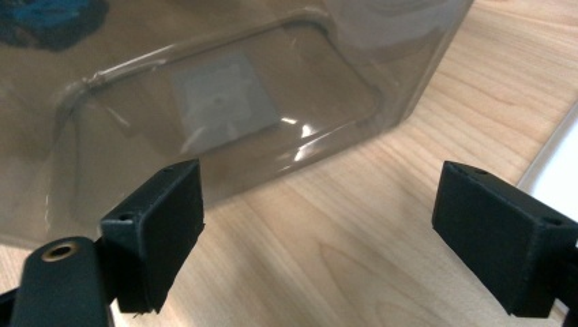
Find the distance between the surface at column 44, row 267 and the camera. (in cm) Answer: 5.3cm
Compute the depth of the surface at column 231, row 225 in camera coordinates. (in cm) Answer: 13.3cm
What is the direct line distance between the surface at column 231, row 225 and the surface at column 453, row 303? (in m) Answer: 0.094m
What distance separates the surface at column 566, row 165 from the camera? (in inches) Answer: 5.0in
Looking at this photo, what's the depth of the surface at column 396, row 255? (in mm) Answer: 121mm
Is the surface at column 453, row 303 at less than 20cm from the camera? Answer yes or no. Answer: Yes
